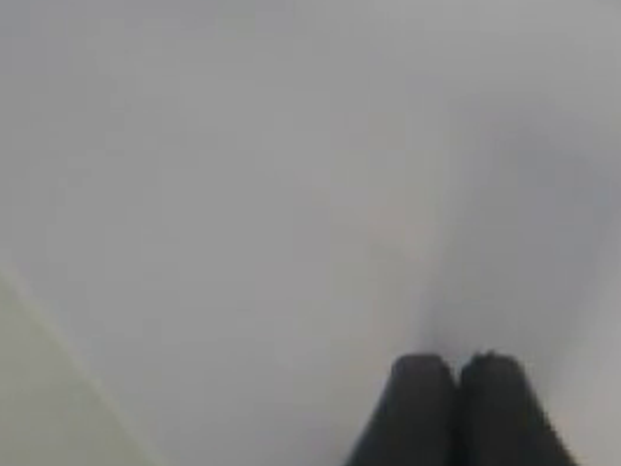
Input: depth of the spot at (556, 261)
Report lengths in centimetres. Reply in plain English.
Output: Around 13.9 cm.
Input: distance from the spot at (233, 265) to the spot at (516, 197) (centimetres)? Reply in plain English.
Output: Around 3.6 cm.
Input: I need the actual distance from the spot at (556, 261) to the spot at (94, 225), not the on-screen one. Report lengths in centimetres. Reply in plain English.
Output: I'd say 5.4 cm.
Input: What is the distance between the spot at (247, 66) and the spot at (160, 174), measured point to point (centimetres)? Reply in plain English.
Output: Close to 1.6 cm.
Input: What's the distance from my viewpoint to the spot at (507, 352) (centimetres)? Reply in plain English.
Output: Somewhere near 13.7 cm.
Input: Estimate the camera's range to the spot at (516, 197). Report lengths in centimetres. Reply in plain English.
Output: Close to 13.9 cm.
